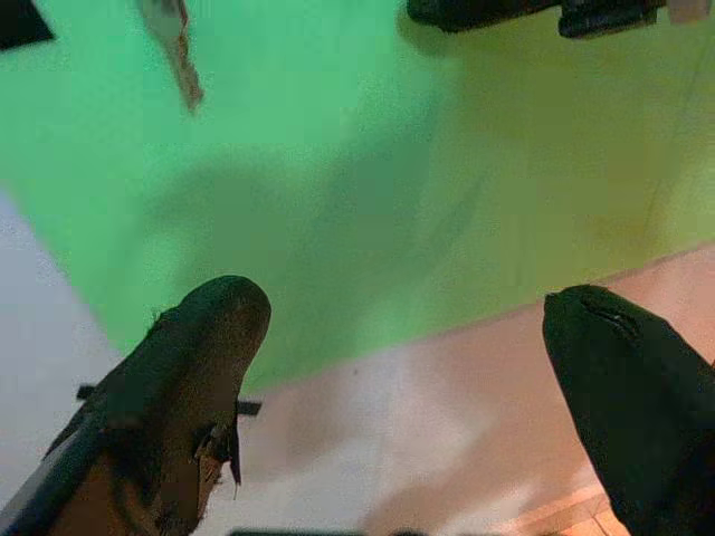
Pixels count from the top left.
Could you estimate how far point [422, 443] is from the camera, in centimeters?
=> 45.6
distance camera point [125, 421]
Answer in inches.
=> 2.3
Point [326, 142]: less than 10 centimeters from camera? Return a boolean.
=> False
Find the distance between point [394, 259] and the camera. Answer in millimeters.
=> 304
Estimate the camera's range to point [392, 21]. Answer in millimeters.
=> 215
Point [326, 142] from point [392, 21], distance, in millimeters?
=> 66
